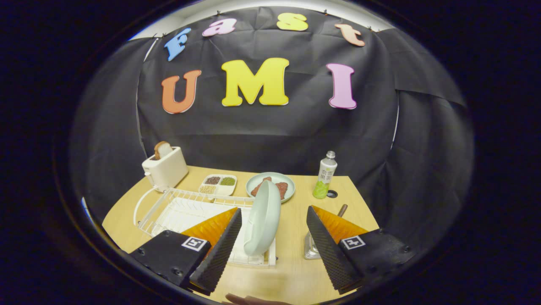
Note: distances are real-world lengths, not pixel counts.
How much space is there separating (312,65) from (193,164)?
3.210 feet

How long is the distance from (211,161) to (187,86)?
548mm

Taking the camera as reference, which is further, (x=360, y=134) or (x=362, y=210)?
(x=360, y=134)

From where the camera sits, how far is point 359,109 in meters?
0.607

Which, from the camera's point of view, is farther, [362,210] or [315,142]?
[315,142]

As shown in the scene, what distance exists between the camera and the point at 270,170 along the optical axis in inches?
31.01

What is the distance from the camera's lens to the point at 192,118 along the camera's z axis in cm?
65.6

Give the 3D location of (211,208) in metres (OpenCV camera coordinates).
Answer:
(-0.223, 0.211, 0.411)

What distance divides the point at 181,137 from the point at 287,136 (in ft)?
2.119

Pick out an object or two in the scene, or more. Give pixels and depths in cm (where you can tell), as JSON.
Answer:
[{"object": "wooden table", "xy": [291, 271]}, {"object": "small metal basket", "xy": [312, 249], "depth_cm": 24.8}, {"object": "white toaster", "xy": [165, 170], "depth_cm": 44.0}, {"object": "white wire dish rack", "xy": [177, 207]}, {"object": "bottle", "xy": [325, 176], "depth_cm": 45.4}, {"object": "pale green plate", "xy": [262, 217]}]

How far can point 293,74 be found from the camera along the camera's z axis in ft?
1.827

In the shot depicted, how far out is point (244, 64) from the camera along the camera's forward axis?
20.78 inches

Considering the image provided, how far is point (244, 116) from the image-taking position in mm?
662

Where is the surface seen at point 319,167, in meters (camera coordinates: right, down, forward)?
(0.264, 0.075, 0.768)

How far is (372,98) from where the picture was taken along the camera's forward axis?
1.841 ft

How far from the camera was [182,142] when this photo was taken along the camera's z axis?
2.355ft

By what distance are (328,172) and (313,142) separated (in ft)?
0.993

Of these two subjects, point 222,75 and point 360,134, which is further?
point 360,134
